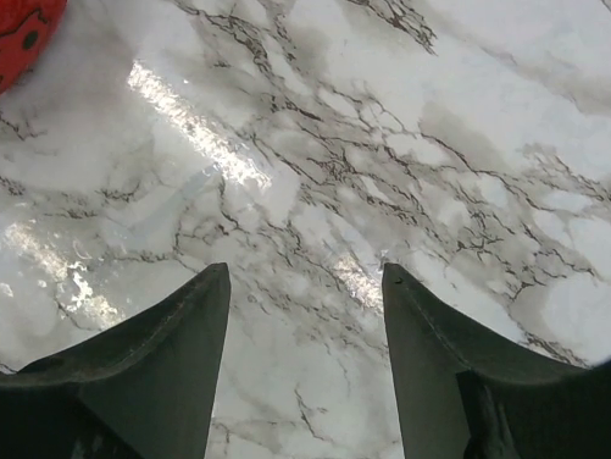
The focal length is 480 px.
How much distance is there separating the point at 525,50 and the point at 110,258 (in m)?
0.25

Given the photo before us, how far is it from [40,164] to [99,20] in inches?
3.09

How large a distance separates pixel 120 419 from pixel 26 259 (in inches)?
7.73

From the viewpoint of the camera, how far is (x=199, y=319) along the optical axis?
4.60 inches

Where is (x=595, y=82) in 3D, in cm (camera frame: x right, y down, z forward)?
(16.7, -8.5, 26.4)

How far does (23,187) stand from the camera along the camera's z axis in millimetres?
236

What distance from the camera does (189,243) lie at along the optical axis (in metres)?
0.24

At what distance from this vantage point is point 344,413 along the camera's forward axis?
0.802 feet

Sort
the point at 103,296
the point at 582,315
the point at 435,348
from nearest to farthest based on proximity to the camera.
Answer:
the point at 435,348 < the point at 103,296 < the point at 582,315

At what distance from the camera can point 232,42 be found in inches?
9.74

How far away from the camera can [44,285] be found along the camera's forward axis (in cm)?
23.5

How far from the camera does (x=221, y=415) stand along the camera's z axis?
9.42 inches

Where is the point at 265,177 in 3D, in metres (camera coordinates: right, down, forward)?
(-0.020, -0.027, 0.246)

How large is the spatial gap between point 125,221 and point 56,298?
48 mm

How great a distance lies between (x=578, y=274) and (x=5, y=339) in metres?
0.30

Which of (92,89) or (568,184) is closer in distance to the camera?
(92,89)

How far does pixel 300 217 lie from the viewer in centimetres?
24.7

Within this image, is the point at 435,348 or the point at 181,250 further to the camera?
the point at 181,250

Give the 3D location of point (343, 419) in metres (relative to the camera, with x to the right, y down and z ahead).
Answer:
(0.019, 0.096, 0.244)

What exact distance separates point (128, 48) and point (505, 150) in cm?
20.7

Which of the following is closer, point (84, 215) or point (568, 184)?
point (84, 215)

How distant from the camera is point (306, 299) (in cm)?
24.5

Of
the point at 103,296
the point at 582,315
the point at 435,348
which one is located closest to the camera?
the point at 435,348
